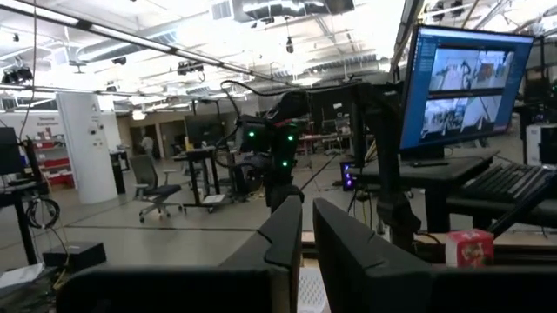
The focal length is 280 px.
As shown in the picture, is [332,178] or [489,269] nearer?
[489,269]

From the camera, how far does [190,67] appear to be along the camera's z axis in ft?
15.57

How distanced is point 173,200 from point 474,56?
12.209ft

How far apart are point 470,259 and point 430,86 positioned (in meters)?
0.52

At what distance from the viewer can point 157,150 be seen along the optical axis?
4906 mm

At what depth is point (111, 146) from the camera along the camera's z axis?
4.71 metres

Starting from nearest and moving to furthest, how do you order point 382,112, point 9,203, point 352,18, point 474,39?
1. point 382,112
2. point 474,39
3. point 9,203
4. point 352,18

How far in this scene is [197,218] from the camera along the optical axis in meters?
3.27

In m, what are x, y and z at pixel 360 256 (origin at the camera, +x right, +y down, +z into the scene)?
(0.018, 0.022, 0.063)

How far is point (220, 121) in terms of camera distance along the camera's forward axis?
3628 mm

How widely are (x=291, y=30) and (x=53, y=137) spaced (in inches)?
166.65

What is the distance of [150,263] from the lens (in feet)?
7.81

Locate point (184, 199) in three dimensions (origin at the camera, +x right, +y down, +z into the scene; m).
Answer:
(-1.292, 0.550, 3.785)

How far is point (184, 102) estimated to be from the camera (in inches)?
197.79

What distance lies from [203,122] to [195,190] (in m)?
0.87

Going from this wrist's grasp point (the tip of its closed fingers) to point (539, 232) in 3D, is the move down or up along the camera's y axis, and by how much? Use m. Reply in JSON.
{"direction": "down", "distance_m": 0.158}

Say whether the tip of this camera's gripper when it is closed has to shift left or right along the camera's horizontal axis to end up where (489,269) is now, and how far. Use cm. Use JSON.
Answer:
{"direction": "right", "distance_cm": 1.7}

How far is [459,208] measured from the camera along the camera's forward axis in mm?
813

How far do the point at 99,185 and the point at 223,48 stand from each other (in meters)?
2.92

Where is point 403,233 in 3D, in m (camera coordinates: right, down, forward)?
(0.288, 0.176, 0.660)

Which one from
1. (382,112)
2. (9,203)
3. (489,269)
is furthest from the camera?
(9,203)

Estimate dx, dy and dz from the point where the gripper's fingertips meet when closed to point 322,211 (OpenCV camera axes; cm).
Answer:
(0.3, -0.2, -1.7)

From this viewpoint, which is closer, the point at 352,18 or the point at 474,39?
the point at 474,39

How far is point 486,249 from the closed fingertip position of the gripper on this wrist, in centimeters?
55.9

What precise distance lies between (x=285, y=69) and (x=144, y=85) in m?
2.42

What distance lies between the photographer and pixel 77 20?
294.7 centimetres
